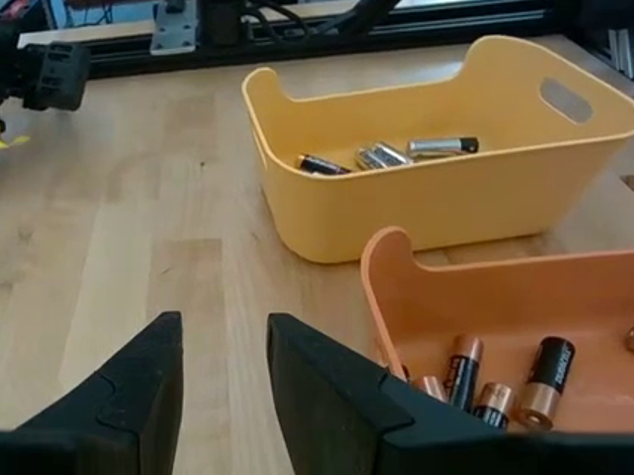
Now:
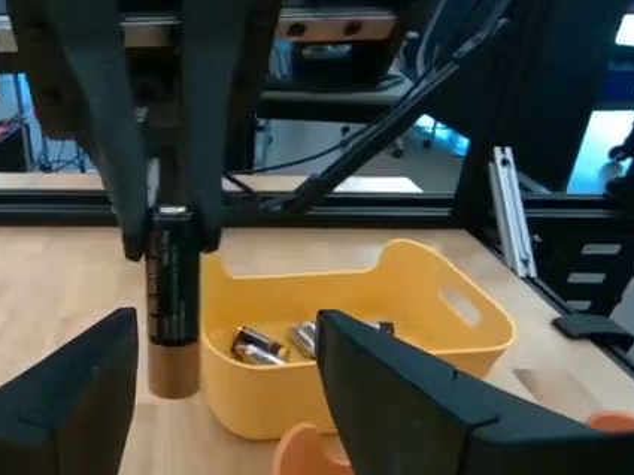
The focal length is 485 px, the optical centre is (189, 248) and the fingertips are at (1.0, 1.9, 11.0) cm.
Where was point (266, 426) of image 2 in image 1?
[340, 247]
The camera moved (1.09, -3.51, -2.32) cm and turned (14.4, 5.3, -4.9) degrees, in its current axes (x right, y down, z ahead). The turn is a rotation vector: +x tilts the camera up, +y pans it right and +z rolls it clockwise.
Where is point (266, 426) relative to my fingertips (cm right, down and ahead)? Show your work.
In image 1: (340, 247)
Lens distortion: small
Corrected for the turn = (340, 247) rotated by (-14.4, -5.3, 4.9) degrees = (290, 381)
Parallax in y = 381 - 426 = -45 px
Pixels from centre = 381 - 248 = 133 px
Depth = (focal length * move down - pixels from centre * move ahead) / parallax = (485 * (-3.51) - 133 * (-2.32)) / (-45) = (-1702.35 - (-308.56)) / (-45) = -1393.79 / (-45) = 31.0 cm
Right of the camera = (x - centre x) * depth / focal length = (266 - 189) * 31.0 / 485 = 4.9 cm
Down from the camera = (y - centre y) * depth / focal length = (426 - 248) * 31.0 / 485 = 11.4 cm
From the fingertips = (right, down, depth) - fingertips = (4.9, 11.4, 31.0) - (1.0, 1.9, 11.0) = (3.9, 9.5, 20.0) cm
Would the fingertips close on that exact spot? no
